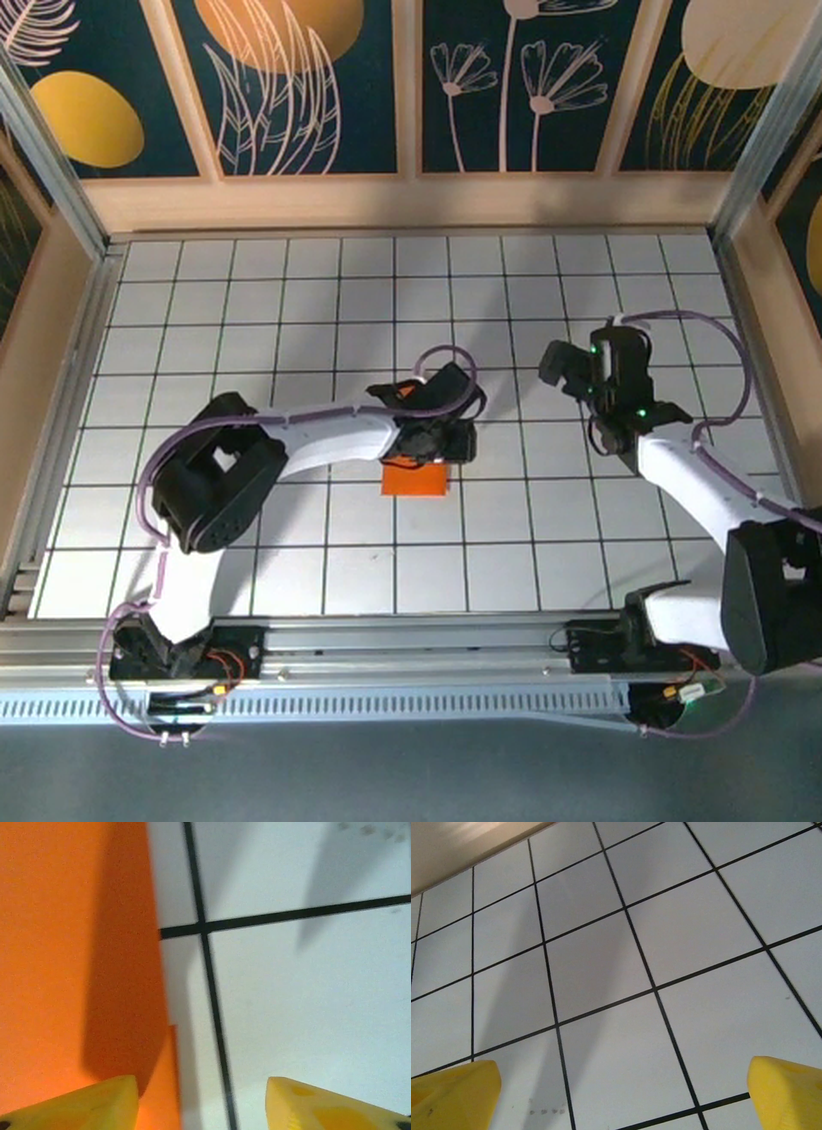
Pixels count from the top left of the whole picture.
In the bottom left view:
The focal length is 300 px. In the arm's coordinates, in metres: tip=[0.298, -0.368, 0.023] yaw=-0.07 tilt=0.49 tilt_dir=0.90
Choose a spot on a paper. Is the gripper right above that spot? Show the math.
Paper: pixel (46, 950)
Going straight down, the gripper lands at: (188, 1073)
Gap right in the picture ≈ -0.046 m
Gap up in the picture ≈ 0.044 m
Picture right, in the arm's axes = (cos(yaw), sin(yaw)) = (cos(-0.07), sin(-0.07)) = (0.998, -0.070)
Picture up, in the arm's axes = (-sin(yaw), cos(yaw)) = (0.070, 0.998)
Move = gap right * picture right + gap up * picture up = -0.046 * (0.998, -0.070) + 0.044 * (0.070, 0.998) = (-0.043, 0.047) m
Goal = tip + move = (0.298, -0.368) + (-0.043, 0.047) = (0.255, -0.321) m
Distance to move = sqrt((-0.043)^2 + 0.047^2) = 0.064 m
Lined up (within 0.02 m)? 0.064 >= 0.02, so no
